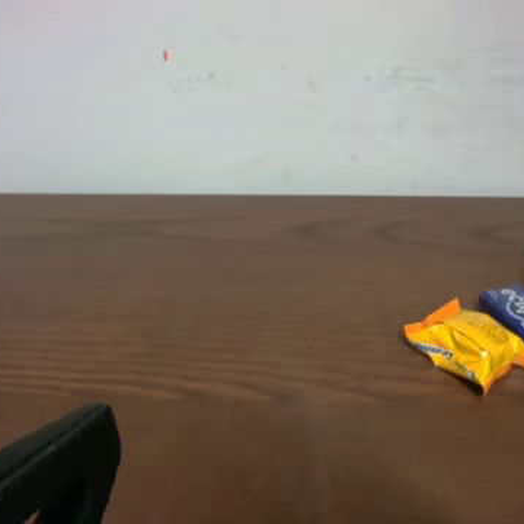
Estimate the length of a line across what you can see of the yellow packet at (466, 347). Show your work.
Actual size ≈ 5.0 cm
Edges: (450, 371), (489, 317)
Size in the image = √((489 - 450)² + (371 - 317)²) = 67 px
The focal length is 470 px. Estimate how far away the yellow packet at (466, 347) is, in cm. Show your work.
Depth = focal length · actual size / size in the image = 470 · 5.0 / 67 = 35.1 cm
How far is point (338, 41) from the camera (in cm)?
52.3
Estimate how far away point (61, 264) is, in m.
0.468
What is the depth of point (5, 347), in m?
0.362
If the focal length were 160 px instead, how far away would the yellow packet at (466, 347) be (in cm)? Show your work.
Depth = focal length · actual size / size in the image = 160 · 5.0 / 67 = 11.9 cm
